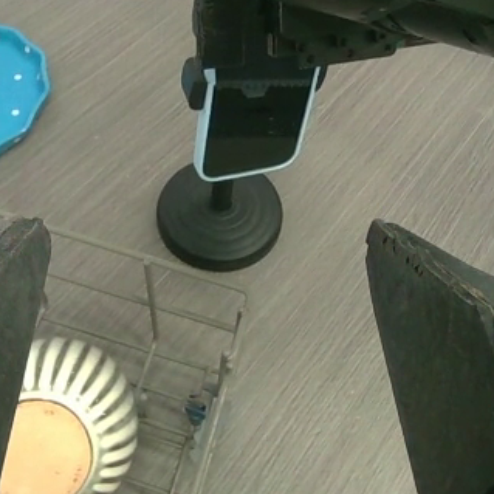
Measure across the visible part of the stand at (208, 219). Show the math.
Real size ≈ 10.8 cm
Edge pixels: (156, 212), (279, 229)
Size in pixels = √((279 - 156)² + (229 - 212)²) = 124 px
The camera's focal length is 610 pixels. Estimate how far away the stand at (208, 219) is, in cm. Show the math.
Distance from the camera = focal length · real size / size in pixels = 610 · 10.8 / 124 = 53.1 cm
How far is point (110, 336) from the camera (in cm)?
48.2
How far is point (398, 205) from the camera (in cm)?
56.7
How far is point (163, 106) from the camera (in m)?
0.628
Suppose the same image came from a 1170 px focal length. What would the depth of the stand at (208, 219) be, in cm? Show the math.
Distance from the camera = focal length · real size / size in pixels = 1170 · 10.8 / 124 = 101.9 cm
